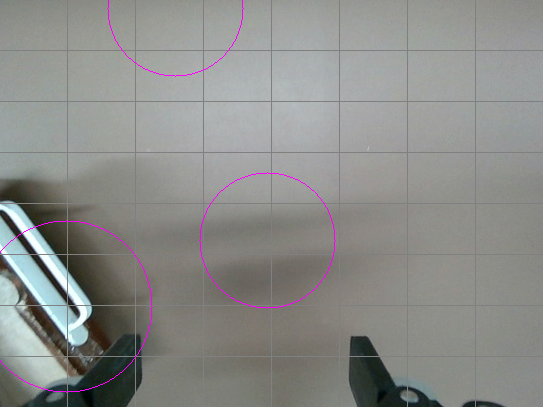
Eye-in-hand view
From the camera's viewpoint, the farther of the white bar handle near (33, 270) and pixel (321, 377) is pixel (321, 377).
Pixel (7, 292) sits 17 in from the camera.
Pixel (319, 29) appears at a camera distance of 20 in.
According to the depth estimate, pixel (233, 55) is 20 in from the camera.
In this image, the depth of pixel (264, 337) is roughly 24 in.
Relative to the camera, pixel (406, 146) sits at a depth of 21 in.
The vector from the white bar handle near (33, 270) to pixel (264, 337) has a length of 14 in.
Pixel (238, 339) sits 24 in from the camera.
